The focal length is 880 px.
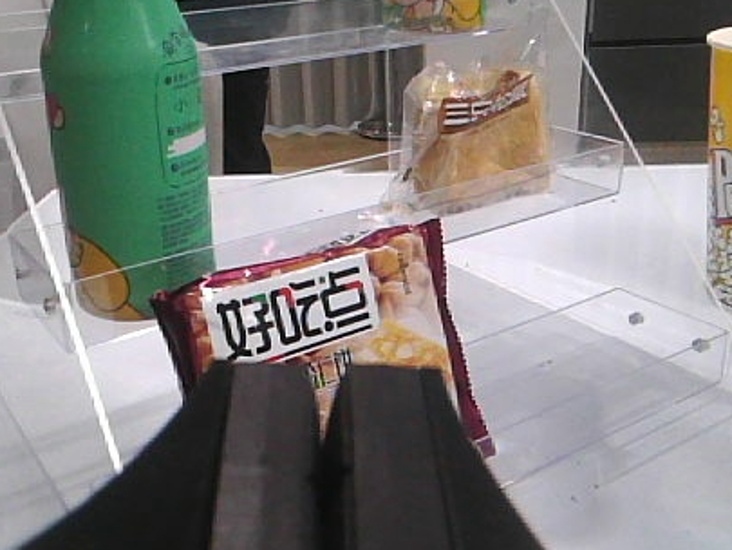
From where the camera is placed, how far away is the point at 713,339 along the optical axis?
571 mm

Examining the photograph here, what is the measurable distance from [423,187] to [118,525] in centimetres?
41.8

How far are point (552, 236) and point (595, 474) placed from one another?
336 millimetres

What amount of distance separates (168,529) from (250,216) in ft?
2.450

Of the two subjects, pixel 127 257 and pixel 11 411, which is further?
pixel 11 411

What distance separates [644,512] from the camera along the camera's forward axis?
1.388ft

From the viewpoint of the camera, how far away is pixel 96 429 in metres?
0.498

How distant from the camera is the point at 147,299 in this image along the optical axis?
0.381 metres

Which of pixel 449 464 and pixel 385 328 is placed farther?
pixel 385 328

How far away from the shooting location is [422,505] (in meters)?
0.086

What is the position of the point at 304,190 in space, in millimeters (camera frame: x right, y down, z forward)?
(-62, -85, 887)

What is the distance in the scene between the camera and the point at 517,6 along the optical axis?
1.821ft

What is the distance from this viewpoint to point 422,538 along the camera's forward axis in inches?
3.18

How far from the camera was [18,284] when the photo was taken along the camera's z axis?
41.1cm

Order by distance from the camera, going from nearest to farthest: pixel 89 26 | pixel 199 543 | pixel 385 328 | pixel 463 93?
pixel 199 543 < pixel 89 26 < pixel 385 328 < pixel 463 93

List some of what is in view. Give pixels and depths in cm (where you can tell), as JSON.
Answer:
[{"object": "bread", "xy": [474, 136], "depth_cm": 47.2}, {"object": "cracker packet", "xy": [322, 330], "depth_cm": 37.9}, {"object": "green bottle", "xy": [123, 104], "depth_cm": 35.0}, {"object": "clear rack", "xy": [291, 33]}]

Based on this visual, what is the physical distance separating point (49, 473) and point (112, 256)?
0.493 ft

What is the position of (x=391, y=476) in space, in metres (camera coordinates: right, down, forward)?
(0.002, 0.020, 0.090)
